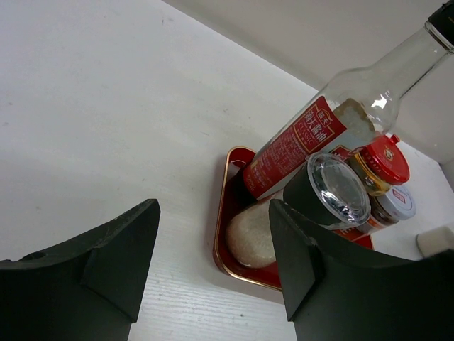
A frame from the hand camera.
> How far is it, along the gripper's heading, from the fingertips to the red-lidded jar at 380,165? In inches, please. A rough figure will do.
Approximately 3in.
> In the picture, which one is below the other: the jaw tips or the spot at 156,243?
In the picture, the spot at 156,243 is below the jaw tips.
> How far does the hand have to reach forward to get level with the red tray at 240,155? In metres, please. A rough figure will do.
About 0.16m.
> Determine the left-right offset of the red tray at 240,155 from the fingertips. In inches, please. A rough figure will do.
For the red tray at 240,155: 1in right.
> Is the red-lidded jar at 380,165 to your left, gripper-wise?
Nope.
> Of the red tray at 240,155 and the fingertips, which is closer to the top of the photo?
The red tray at 240,155 is closer to the top edge than the fingertips.
